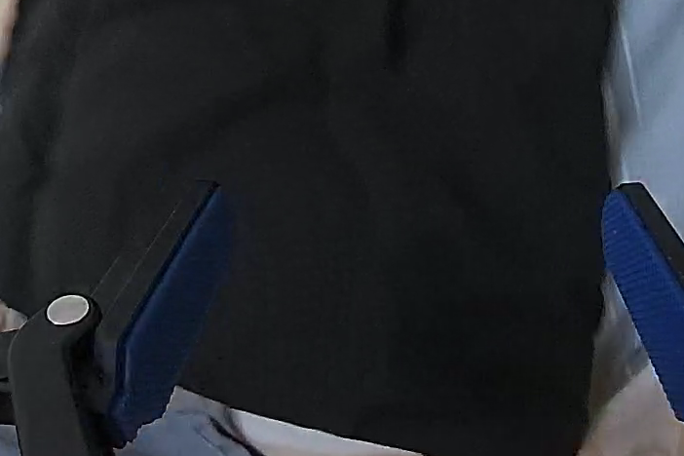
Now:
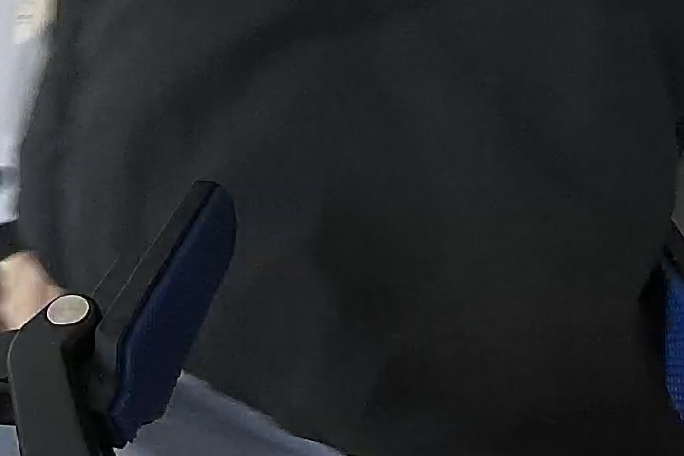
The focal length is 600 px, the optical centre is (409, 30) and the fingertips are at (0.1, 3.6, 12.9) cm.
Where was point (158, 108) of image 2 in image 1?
[140, 153]
